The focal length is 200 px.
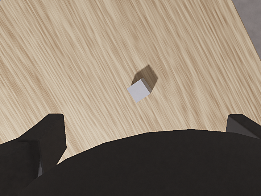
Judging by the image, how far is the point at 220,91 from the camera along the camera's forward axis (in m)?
0.378

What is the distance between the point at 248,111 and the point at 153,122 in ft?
0.601

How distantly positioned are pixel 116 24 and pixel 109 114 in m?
0.192

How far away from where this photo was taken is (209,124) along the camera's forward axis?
39.6 centimetres

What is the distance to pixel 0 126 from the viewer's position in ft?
1.690

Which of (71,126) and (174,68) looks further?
(71,126)

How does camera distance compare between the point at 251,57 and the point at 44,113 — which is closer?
the point at 251,57

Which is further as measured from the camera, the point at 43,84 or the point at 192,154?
the point at 43,84

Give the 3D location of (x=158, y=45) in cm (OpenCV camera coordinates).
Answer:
(5.5, -10.3, 38.5)

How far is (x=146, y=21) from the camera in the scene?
380mm

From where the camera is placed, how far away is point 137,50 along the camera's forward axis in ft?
1.299

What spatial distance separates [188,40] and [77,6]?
235 mm

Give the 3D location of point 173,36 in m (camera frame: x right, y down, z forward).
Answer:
(0.083, -0.118, 0.376)

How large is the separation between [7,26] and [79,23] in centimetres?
18.0

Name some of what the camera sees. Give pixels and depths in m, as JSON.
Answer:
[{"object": "block", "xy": [139, 90], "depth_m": 0.378}]

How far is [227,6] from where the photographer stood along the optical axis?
34.6 cm

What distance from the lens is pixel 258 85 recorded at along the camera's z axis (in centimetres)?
36.2

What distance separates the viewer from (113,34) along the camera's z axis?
1.312 ft
